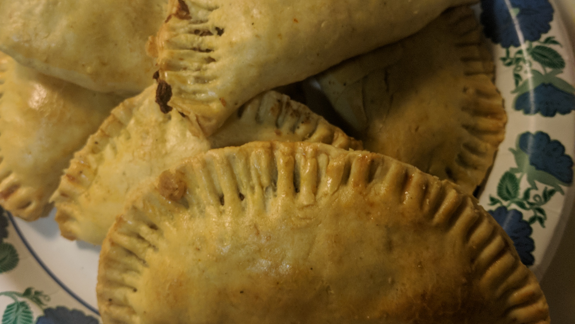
Depth reading at pixel column 540, row 22? (in centimetres) Return JSON.
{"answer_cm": 30.3}
I'd like the distance from the camera to the flaky pastry at column 316, row 256. (in centimetres) Return JSON.
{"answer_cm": 23.9}
In this picture, how far from the camera is pixel column 553, row 224? (in centimetres) Return JSON.
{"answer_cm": 27.3}
Distance of pixel column 394, row 57 from the lens? (in centimetres) Return JSON.
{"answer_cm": 29.8}
